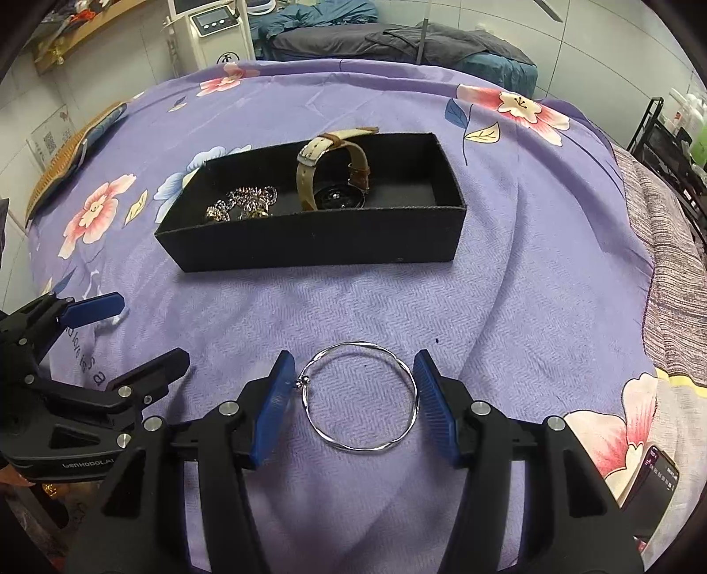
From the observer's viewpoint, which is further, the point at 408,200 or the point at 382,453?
the point at 408,200

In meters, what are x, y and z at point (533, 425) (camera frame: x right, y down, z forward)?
(0.061, 0.047, 0.067)

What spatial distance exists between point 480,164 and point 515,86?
83.9 centimetres

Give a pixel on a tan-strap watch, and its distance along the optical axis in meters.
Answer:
[329, 177], 0.211 meters

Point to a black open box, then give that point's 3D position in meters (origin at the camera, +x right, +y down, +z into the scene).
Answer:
[318, 247], at (-0.019, -0.022, 0.153)

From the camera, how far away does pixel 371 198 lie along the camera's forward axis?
197 mm

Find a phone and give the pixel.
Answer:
(650, 477)

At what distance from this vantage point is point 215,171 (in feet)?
0.666

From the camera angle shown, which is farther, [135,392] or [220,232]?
[220,232]

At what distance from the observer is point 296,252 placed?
15.7 centimetres

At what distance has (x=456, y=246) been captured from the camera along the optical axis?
146mm

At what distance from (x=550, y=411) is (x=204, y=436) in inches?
5.78

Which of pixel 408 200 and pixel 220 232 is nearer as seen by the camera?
pixel 220 232

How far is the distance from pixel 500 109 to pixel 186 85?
0.751 meters

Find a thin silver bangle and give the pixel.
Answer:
(360, 400)

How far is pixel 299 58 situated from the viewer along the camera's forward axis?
1.022 m

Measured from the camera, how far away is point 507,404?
0.341ft

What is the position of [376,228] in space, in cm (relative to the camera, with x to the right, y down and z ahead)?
(1.2, -3.0, 13.9)

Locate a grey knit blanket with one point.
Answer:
[672,247]

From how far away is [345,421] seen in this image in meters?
0.114

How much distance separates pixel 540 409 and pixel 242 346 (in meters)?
0.162

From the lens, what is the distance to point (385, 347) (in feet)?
0.437
